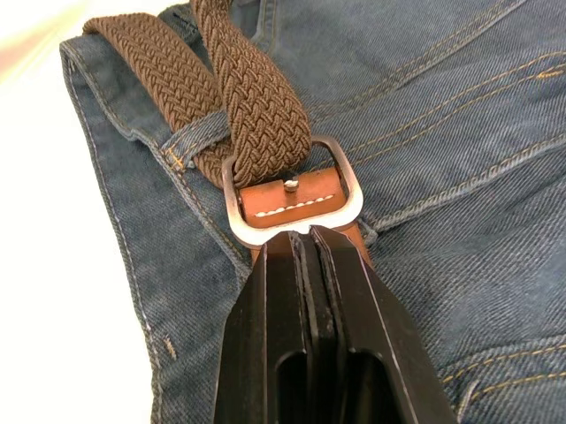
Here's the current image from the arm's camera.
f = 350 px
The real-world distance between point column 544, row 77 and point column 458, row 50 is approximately 42 mm.
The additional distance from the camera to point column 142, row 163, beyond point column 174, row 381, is 57 mm.
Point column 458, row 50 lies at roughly 172 mm from the camera.
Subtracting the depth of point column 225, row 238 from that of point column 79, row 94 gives 62 mm.
